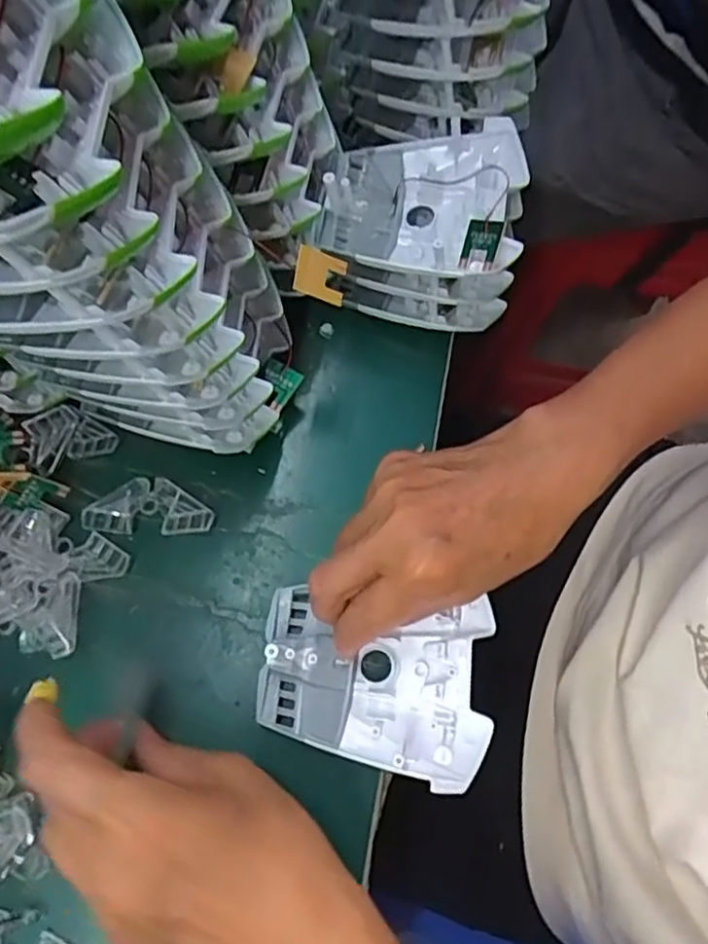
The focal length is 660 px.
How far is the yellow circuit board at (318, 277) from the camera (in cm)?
32.6
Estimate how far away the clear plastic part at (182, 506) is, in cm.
35.9
